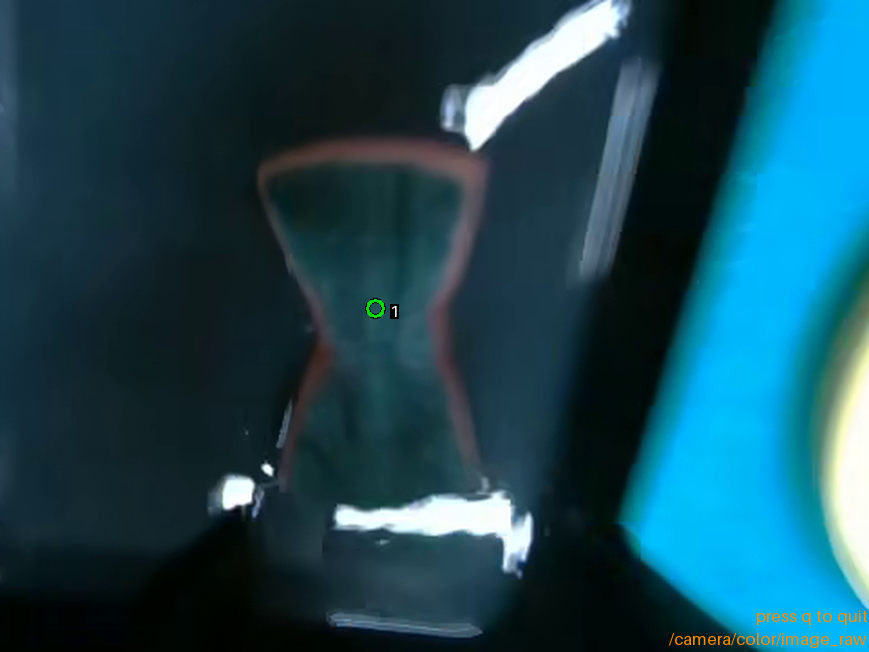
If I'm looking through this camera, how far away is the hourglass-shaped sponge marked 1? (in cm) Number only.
15.5

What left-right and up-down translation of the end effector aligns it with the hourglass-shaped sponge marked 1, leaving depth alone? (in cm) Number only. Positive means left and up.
(+0.9, +0.9)

